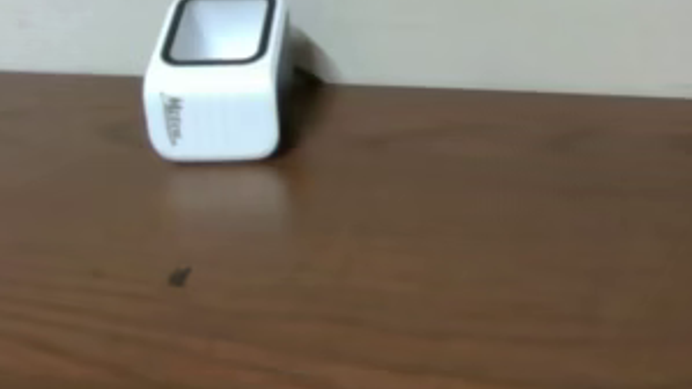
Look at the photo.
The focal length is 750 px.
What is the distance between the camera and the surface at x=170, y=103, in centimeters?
50.9 cm
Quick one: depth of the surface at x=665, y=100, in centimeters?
56.3 cm
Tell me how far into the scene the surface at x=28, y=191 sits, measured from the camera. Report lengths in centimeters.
52.2 cm
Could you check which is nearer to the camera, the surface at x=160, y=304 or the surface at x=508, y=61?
The surface at x=160, y=304
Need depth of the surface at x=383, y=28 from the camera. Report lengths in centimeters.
60.5 cm
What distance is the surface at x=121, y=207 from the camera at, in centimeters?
49.4 cm
